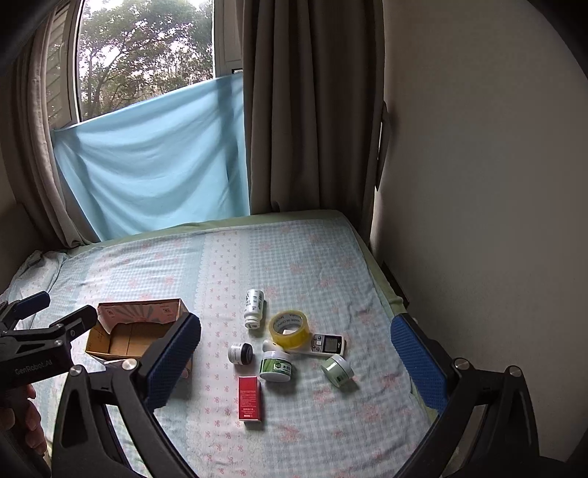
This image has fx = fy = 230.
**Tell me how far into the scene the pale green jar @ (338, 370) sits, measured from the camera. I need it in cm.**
It's 41.7 centimetres away.

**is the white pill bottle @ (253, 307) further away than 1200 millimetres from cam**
no

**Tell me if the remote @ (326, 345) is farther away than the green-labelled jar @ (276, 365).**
yes

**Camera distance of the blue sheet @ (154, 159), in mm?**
Looks like 909 millimetres.

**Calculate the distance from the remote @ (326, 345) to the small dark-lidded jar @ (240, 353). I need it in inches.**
8.1 inches or so.

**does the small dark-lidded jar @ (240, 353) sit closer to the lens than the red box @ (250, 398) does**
no

